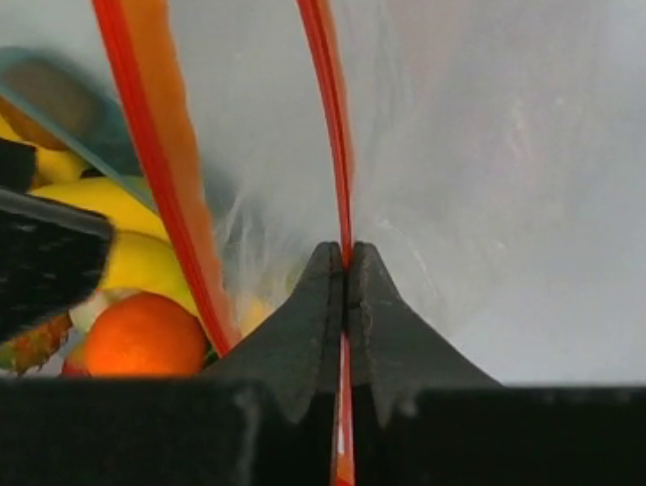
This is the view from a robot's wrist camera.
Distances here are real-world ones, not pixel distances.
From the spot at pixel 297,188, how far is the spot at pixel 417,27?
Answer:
152 mm
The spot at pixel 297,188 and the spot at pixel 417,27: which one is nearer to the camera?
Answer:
the spot at pixel 417,27
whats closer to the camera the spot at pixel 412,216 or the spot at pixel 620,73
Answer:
the spot at pixel 620,73
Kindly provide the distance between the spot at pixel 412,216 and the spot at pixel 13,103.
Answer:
260 mm
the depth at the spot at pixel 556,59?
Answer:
338 mm
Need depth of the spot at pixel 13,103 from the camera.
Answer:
430 mm
